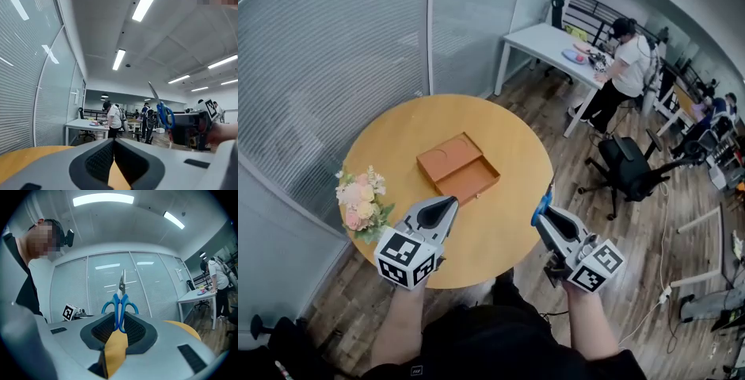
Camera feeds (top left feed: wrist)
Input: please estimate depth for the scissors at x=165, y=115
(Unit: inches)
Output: 7.8
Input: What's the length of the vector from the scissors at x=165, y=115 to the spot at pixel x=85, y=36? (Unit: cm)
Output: 298.9
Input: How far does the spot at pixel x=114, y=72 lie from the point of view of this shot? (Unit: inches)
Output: 174.9
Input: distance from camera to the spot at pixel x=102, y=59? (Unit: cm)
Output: 369.2
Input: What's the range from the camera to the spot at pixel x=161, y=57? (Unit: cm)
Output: 352.2
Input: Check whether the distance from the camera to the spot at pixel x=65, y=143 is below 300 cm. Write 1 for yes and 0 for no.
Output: 1
